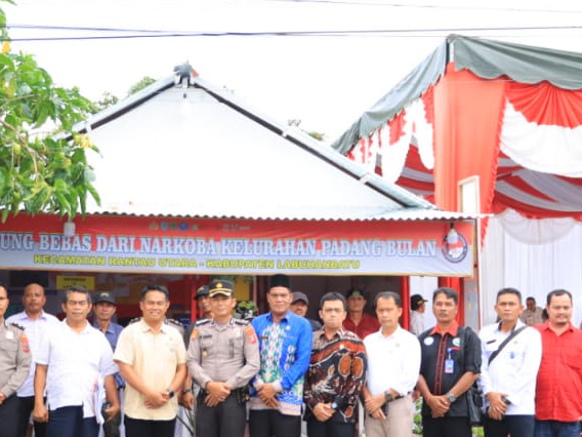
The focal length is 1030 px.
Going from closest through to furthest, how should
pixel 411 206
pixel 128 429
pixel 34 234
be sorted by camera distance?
pixel 128 429, pixel 34 234, pixel 411 206

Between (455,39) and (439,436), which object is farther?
(455,39)

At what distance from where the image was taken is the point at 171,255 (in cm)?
996

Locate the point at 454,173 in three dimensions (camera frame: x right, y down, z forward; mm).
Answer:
(1866, -507, 11989)

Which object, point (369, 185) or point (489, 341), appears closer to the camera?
point (489, 341)

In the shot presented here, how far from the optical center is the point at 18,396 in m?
7.66

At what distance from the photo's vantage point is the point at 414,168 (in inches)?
670

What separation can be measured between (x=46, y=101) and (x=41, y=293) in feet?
5.24

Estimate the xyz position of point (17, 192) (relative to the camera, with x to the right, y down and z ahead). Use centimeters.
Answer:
(-221, -21, 817)

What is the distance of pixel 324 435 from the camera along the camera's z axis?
7.50m

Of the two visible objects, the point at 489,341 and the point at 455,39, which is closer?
the point at 489,341

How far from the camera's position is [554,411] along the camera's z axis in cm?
771

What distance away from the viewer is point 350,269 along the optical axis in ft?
34.3

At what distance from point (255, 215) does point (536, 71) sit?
4014 mm

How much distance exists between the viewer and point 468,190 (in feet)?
36.7

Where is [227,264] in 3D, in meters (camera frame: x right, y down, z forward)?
(-0.62, 0.45, 10.10)

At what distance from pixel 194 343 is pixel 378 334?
1.37 meters

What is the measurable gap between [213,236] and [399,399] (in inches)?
128

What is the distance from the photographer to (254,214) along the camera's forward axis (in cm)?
1011

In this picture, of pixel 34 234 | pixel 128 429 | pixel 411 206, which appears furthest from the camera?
pixel 411 206

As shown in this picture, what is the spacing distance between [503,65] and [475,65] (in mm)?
306

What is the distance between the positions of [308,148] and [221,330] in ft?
16.4

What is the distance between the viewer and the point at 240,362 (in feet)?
24.5
